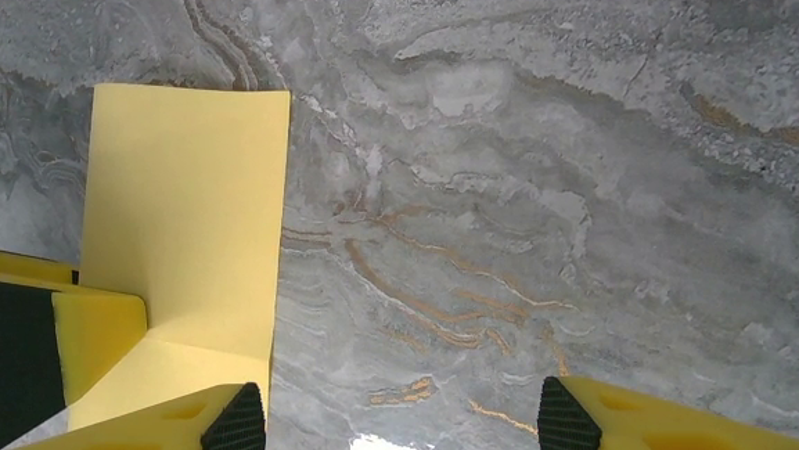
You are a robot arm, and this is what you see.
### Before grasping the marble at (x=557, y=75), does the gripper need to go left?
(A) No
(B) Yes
A

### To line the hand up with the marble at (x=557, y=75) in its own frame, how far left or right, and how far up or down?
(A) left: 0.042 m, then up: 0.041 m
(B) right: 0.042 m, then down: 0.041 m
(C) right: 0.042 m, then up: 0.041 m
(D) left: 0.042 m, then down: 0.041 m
C

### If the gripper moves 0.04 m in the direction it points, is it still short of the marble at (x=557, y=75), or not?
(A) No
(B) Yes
B

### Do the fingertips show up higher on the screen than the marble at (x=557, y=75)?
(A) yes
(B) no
B

